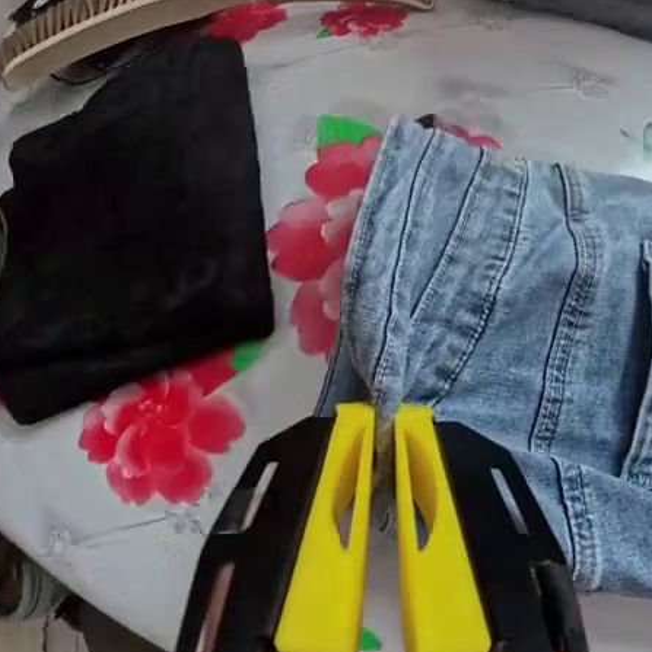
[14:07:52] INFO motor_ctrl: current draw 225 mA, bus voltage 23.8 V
nearer the camera? the folded black cloth @ (140, 232) or the spot at (181, 560)
Return JSON.

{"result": "spot at (181, 560)"}

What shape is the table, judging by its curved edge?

Round

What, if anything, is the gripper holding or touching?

The gripper is pinching the edge of a blue denim item.

What's the distance between the spot at (107, 273) and the folded black cloth @ (140, 232) (cm)? Return JSON.

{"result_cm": 3.6}

How far would I have to move to get from the flowered worktop @ (560, 88) to the spot at (162, 439) in a straight line (cm)? Return JSON.

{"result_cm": 40.5}

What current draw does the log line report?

225 mA

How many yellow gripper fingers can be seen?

Two

